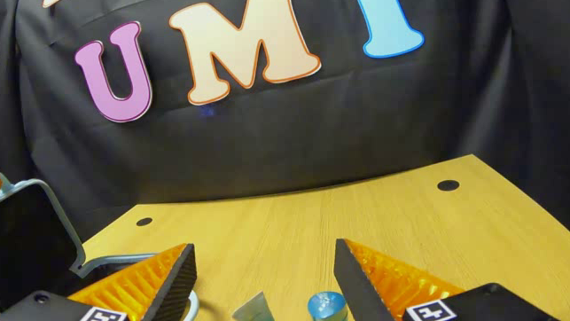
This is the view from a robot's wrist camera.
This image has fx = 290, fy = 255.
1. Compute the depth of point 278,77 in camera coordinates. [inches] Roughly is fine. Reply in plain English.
Point 278,77 appears at a camera distance of 28 inches.
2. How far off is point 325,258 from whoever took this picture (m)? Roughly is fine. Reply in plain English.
From the lens, point 325,258 is about 0.52 meters away.
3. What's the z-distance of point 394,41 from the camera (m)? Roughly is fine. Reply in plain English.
The camera sees point 394,41 at a depth of 0.64 meters.
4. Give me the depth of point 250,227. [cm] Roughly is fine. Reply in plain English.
The camera sees point 250,227 at a depth of 69 centimeters.
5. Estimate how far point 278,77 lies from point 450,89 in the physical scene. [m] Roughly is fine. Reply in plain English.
The actual distance between point 450,89 and point 278,77 is close to 0.48 meters.
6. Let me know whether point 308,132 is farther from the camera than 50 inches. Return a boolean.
False
